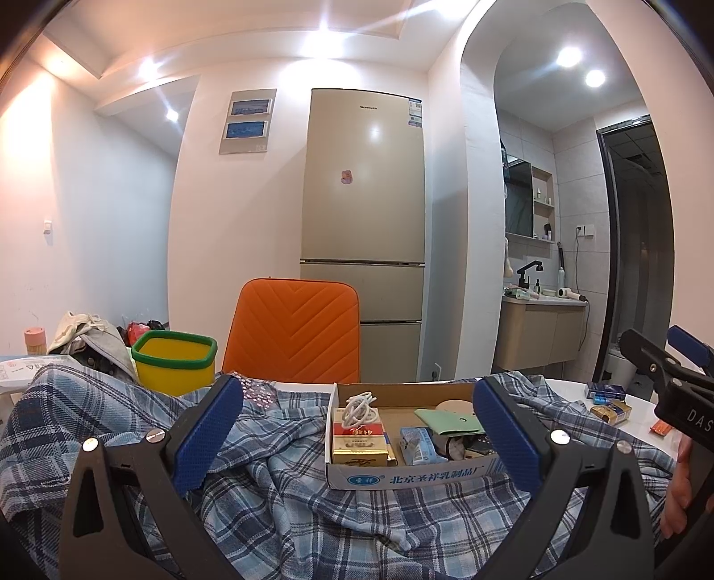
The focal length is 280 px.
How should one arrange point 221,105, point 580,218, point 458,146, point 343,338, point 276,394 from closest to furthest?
point 276,394, point 343,338, point 458,146, point 221,105, point 580,218

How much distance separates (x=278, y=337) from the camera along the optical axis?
690mm

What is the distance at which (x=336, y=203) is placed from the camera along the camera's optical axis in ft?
3.416

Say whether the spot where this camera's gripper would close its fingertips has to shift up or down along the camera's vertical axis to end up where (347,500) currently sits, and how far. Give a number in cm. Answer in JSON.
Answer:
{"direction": "down", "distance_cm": 16.2}

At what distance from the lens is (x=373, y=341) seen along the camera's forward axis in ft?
3.708

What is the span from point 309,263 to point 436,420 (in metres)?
0.858

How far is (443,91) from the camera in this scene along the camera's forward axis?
128.8 centimetres

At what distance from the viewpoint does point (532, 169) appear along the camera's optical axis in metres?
1.591

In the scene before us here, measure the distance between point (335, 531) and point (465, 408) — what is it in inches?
10.55

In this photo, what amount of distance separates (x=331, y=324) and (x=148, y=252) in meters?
3.074

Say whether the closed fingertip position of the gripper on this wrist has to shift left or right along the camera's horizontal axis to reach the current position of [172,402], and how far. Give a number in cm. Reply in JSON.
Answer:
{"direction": "left", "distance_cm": 18.8}

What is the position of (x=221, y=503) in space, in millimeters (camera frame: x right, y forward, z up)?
(-118, 170, -182)

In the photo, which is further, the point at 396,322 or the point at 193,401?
the point at 396,322

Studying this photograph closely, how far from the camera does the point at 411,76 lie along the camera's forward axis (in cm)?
146.1

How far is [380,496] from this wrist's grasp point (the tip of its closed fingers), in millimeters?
185

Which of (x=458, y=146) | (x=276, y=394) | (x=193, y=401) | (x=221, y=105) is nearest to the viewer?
(x=193, y=401)

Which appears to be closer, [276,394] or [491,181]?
[276,394]

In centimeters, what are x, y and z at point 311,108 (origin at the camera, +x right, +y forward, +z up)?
(-19.0, 97.0, 81.9)

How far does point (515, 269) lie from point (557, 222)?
0.635m

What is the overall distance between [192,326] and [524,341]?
1977mm

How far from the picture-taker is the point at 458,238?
130.1 cm

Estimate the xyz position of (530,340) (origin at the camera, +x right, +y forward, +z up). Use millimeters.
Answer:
(988, 1315, -243)

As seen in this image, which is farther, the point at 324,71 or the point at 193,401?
the point at 324,71

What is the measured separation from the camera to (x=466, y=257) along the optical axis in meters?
1.240

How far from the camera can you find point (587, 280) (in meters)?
1.483

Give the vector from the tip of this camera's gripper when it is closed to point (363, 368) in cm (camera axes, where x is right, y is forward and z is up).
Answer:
(3.1, 100.8, -26.6)

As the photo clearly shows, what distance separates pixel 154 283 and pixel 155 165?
1455 mm
